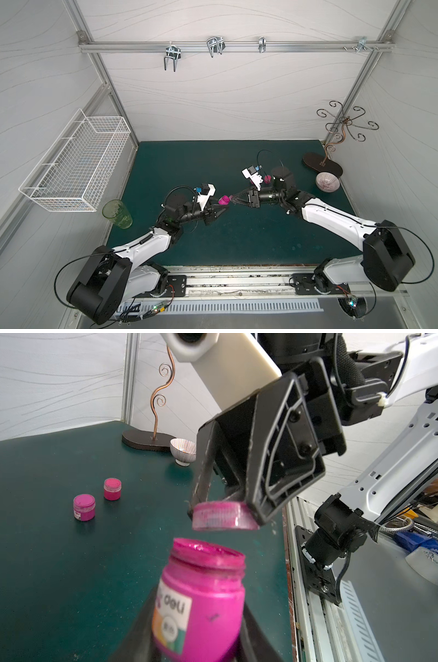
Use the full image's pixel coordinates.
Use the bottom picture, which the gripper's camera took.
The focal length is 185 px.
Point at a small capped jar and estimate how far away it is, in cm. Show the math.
Location: (83, 507)
Edges: (84, 494), (84, 521)
Apparent size = 521 - 494 = 27 px
Physical size ~ 4.5 cm
Depth = focal length * physical size / apparent size = 185 * 4.5 / 27 = 30.8 cm
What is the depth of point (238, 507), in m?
0.082
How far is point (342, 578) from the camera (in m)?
0.416
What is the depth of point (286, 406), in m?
0.109
